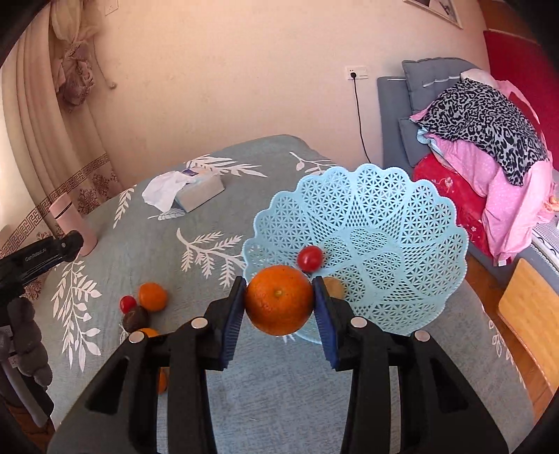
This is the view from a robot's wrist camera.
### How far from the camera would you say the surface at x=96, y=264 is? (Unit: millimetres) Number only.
331

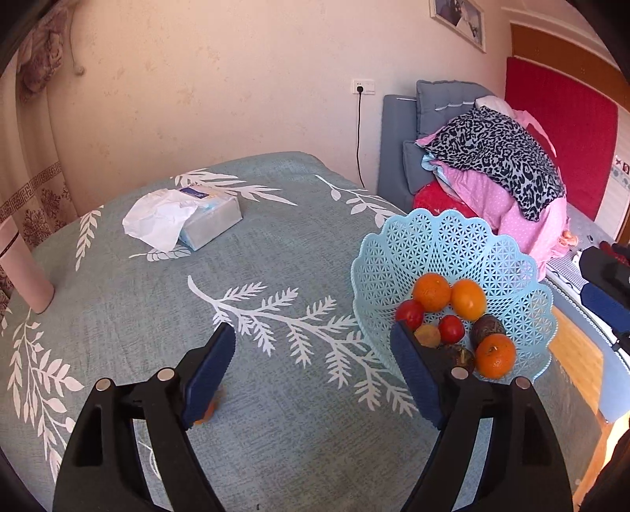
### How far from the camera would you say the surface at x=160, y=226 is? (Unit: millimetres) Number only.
270

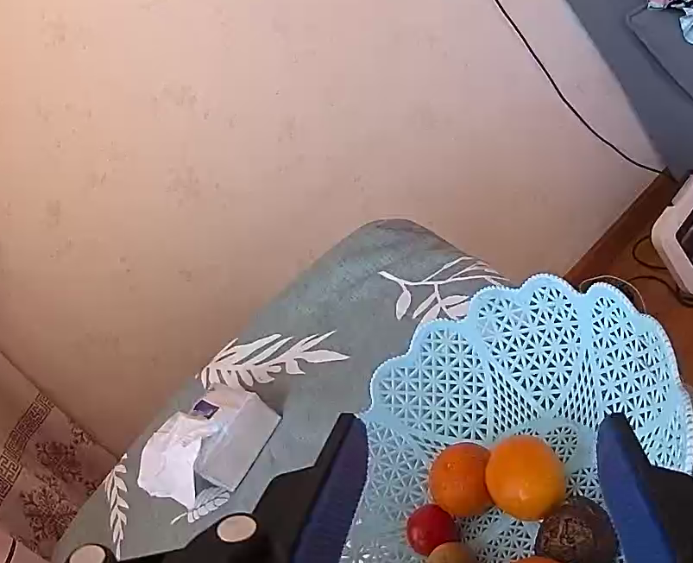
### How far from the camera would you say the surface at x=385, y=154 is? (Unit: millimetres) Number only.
1258

